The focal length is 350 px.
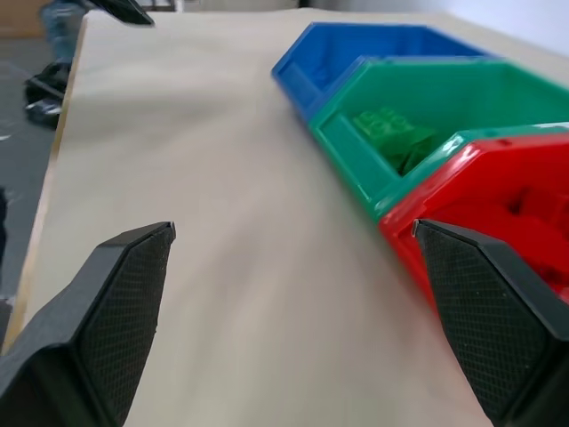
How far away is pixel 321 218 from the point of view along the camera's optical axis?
237 millimetres

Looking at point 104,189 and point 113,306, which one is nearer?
point 113,306

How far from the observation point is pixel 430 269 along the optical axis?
94 millimetres

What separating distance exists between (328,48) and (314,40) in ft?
0.06

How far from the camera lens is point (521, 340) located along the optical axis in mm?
61

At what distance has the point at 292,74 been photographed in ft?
1.10

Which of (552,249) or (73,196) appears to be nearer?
(552,249)

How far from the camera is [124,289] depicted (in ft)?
0.23

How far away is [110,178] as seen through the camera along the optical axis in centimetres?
25.6

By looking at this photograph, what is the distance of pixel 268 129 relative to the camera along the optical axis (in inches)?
12.97

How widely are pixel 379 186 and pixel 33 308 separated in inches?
7.71

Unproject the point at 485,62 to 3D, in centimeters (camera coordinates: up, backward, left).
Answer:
(12.2, -28.5, -16.8)

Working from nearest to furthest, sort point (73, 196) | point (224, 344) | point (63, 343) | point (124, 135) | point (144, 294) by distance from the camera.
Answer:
point (63, 343) → point (144, 294) → point (224, 344) → point (73, 196) → point (124, 135)

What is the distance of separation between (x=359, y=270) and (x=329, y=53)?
0.26 m

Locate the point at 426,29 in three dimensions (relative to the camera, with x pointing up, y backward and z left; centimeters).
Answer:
(19.5, -37.5, -15.7)

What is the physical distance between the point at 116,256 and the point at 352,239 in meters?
0.17

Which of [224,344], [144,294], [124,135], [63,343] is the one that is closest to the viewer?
[63,343]

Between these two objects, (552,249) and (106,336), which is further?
(552,249)

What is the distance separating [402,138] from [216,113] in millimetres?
187

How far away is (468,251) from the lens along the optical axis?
3.01 inches

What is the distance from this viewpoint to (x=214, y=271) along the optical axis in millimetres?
197

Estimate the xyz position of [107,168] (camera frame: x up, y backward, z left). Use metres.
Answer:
(0.033, -0.264, 0.130)
